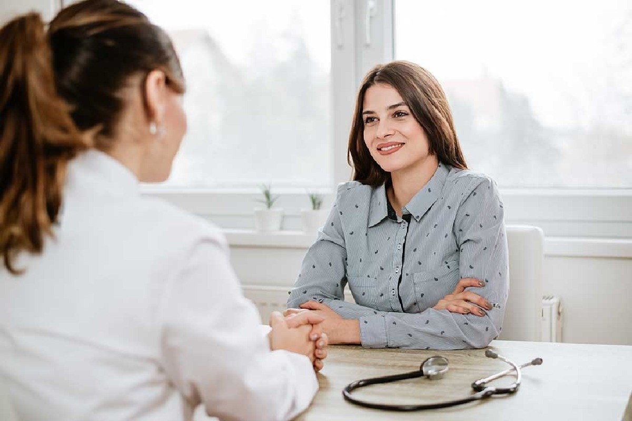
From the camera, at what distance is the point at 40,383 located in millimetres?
769

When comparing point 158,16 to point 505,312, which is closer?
point 505,312

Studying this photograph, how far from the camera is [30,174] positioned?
807mm

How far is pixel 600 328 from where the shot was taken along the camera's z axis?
231 centimetres

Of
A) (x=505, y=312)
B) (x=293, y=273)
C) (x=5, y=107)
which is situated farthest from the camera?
(x=293, y=273)

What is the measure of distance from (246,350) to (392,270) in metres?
0.99

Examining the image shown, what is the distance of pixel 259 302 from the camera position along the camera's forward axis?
8.88 feet

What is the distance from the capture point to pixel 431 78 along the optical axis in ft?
6.24

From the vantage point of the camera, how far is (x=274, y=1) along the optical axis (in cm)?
286

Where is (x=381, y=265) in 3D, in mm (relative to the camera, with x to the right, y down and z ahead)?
(166, 141, 1810)

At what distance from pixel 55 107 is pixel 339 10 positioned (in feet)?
6.65

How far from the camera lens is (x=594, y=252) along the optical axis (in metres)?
2.28

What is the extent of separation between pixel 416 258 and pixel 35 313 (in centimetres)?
113

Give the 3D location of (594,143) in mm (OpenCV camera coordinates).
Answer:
(936, -225, 2377)

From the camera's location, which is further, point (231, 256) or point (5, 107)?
point (231, 256)

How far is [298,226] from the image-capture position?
9.39ft

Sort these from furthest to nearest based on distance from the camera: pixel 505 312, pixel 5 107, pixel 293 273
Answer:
pixel 293 273 → pixel 505 312 → pixel 5 107

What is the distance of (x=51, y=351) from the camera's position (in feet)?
2.51

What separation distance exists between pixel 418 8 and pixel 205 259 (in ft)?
6.72

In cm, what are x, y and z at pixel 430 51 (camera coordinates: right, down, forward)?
(42, -59, 260)

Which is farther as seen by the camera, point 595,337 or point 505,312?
point 595,337

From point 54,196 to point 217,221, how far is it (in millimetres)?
2215

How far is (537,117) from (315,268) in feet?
3.52
